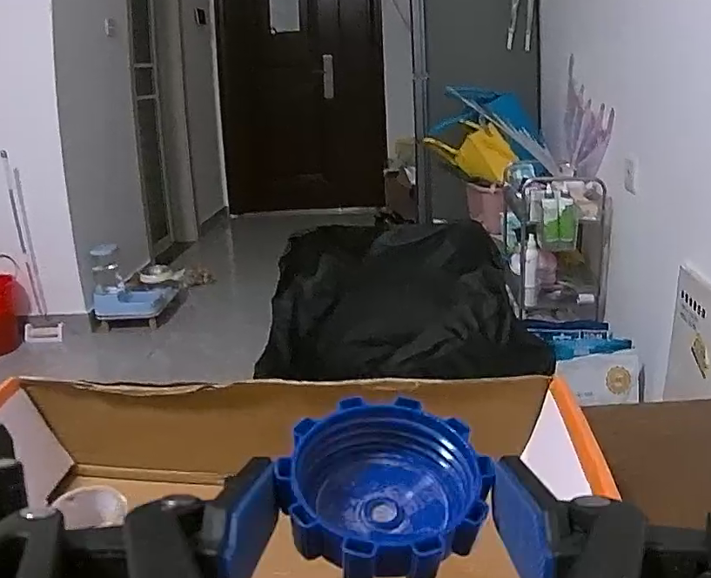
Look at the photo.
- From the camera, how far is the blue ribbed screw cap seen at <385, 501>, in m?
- ~0.14 m
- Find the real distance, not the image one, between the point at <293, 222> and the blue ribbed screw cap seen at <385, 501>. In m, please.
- ~4.26 m
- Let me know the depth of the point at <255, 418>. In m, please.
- ~0.36 m
